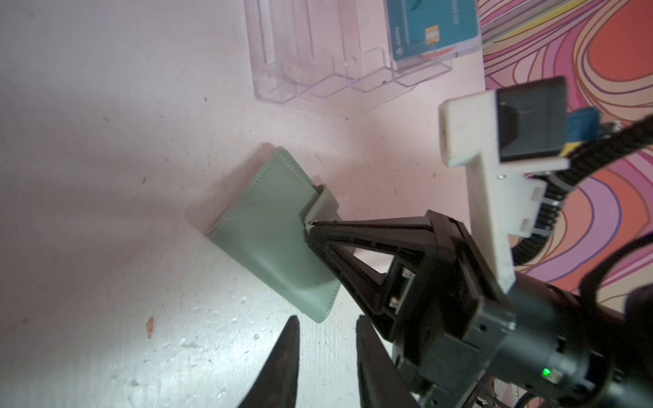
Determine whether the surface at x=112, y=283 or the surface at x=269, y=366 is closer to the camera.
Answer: The surface at x=269, y=366.
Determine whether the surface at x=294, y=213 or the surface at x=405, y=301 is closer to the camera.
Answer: The surface at x=405, y=301.
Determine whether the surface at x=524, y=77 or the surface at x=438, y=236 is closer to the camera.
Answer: The surface at x=438, y=236.
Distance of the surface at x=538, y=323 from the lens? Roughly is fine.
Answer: Approximately 112 millimetres.
